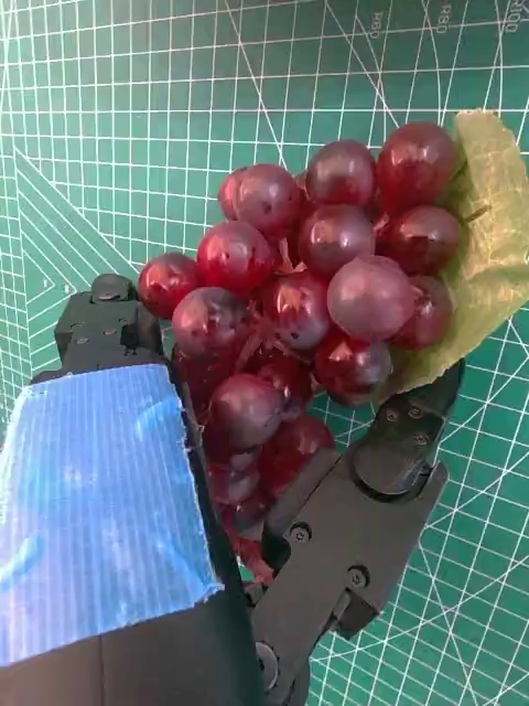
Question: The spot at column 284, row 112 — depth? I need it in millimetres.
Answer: The spot at column 284, row 112 is at a depth of 136 mm.

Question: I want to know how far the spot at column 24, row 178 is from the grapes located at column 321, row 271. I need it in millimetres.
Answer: From the spot at column 24, row 178 to the grapes located at column 321, row 271 it is 187 mm.

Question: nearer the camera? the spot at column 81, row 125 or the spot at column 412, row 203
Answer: Between the spot at column 412, row 203 and the spot at column 81, row 125, the nearer to the camera turns out to be the spot at column 412, row 203.

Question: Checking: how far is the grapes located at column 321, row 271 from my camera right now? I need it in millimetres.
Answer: From where the picture was taken, the grapes located at column 321, row 271 are about 100 mm away.

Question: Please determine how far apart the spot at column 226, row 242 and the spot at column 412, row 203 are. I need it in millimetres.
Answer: The estimated distance from the spot at column 412, row 203 to the spot at column 226, row 242 is 43 mm.

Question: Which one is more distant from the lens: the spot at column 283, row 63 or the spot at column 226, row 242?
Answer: Ranking the spot at column 283, row 63 and the spot at column 226, row 242 by depth, the farther comes out as the spot at column 283, row 63.

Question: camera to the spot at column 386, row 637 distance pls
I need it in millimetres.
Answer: The camera depth at the spot at column 386, row 637 is 160 mm.

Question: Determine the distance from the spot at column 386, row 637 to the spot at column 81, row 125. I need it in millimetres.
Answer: Measured in 3D, the distance from the spot at column 386, row 637 to the spot at column 81, row 125 is 240 mm.

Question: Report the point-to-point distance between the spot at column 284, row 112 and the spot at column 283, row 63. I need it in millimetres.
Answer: The estimated distance from the spot at column 283, row 63 to the spot at column 284, row 112 is 14 mm.

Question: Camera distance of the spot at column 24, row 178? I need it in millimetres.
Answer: Measured from the camera, the spot at column 24, row 178 is 212 mm away.

